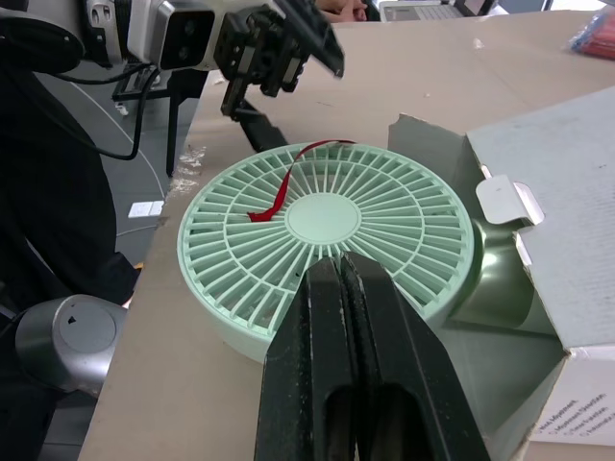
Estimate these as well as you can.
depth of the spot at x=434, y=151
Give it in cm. 22.8 cm
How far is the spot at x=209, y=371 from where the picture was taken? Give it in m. 0.208 m
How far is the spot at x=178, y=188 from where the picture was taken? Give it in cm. 33.4 cm
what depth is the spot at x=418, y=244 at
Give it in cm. 16.3 cm
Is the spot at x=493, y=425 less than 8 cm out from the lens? No
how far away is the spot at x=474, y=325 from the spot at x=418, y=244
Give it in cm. 8.5 cm
